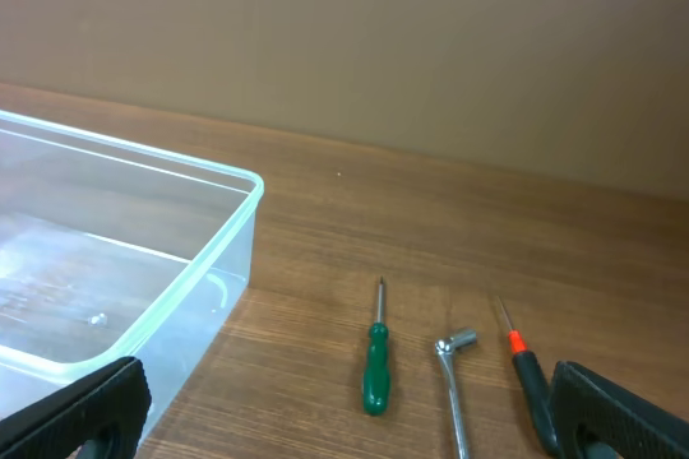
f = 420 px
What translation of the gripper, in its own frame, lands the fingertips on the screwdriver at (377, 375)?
17 millimeters right, 135 millimeters down, 140 millimeters forward
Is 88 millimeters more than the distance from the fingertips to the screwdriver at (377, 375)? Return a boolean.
False
